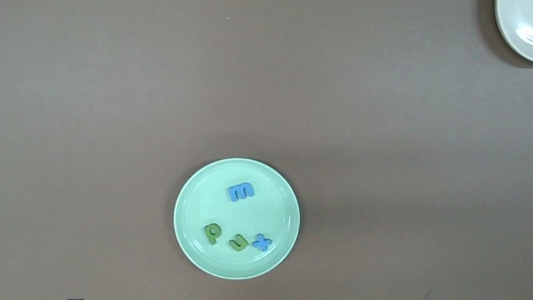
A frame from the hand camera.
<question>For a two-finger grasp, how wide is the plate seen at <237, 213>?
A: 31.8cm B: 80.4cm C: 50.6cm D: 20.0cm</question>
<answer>D</answer>
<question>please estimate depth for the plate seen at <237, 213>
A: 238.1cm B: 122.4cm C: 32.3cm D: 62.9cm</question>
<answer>D</answer>
